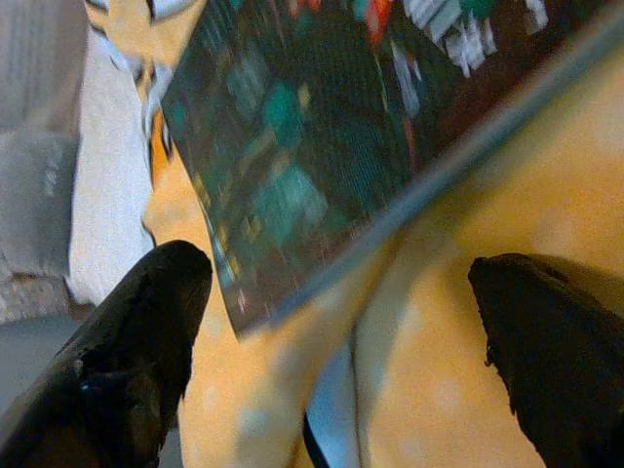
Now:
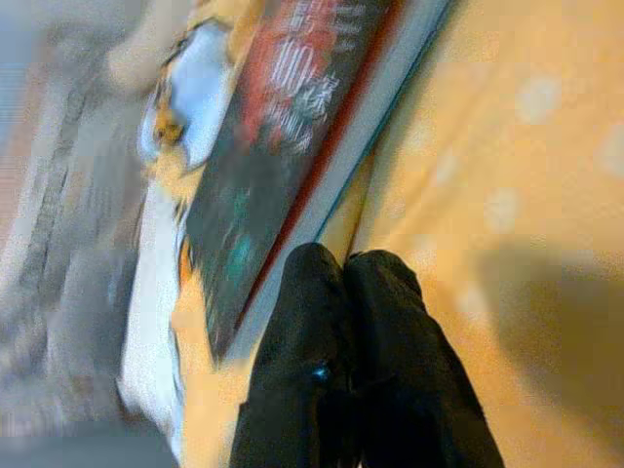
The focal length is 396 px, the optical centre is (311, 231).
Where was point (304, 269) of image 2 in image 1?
on the gripper
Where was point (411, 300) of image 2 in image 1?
on the gripper
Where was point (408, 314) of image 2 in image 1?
on the gripper
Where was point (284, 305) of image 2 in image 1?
on the gripper
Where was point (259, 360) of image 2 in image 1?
on the gripper
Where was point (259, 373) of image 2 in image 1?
on the gripper
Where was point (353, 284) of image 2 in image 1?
on the gripper
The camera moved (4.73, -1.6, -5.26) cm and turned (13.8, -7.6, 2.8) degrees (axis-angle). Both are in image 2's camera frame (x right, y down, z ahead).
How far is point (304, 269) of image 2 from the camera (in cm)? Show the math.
Match in image 1: it moves with the camera, so can't triangulate
Depth ≈ 8.1 cm
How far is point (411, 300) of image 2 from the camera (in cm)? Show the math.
Match in image 1: it moves with the camera, so can't triangulate
Depth ≈ 7.7 cm
